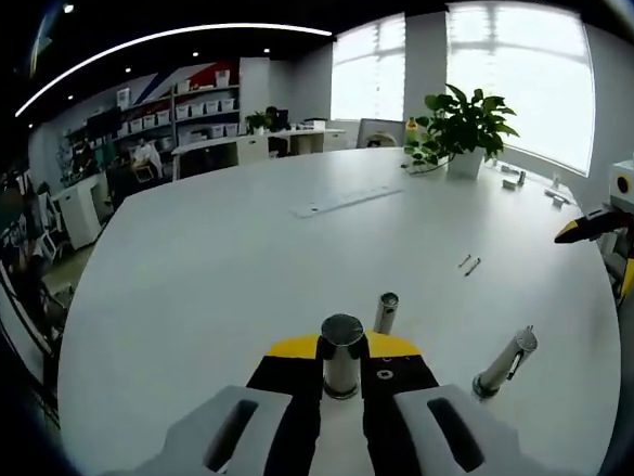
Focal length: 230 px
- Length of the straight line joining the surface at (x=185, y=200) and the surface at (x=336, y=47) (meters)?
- 4.461 meters.
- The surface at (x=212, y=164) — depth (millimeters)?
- 3577 millimeters.
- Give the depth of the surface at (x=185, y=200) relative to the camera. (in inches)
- 20.9 inches.
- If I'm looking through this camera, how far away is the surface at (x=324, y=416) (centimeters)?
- 12.7 centimeters.
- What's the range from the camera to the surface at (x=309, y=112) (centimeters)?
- 452.8 centimeters.
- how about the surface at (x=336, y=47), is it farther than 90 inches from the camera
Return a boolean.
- True
